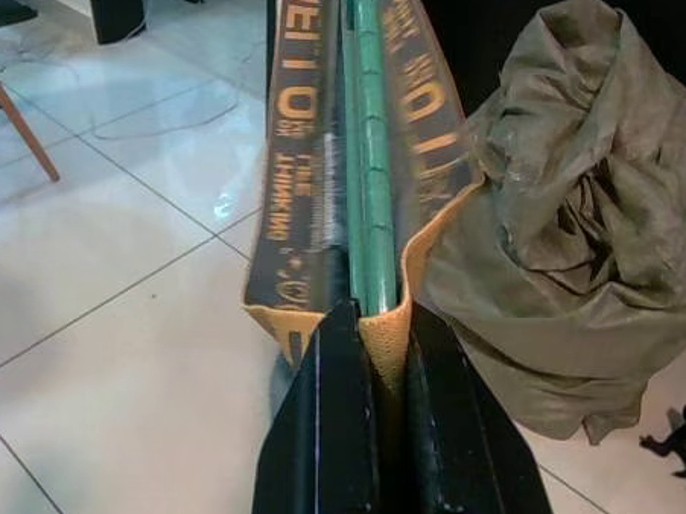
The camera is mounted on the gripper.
Estimate how far from the lens the tan printed waistband at pixel (291, 108) is. Report lengths in centimetres. Number only. -> 15.3
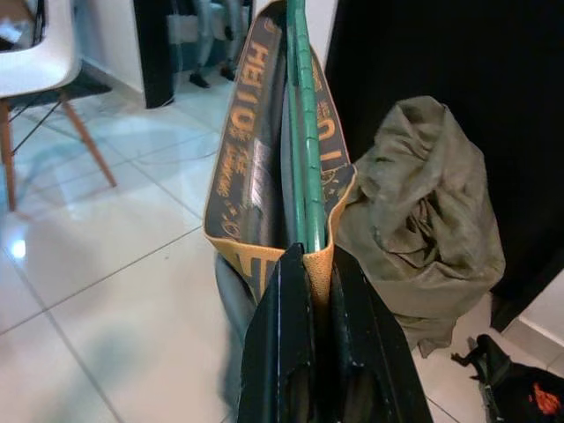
Estimate how far from the lens point (346, 292) is. Report lengths in centimetres. Number only. -> 7.7
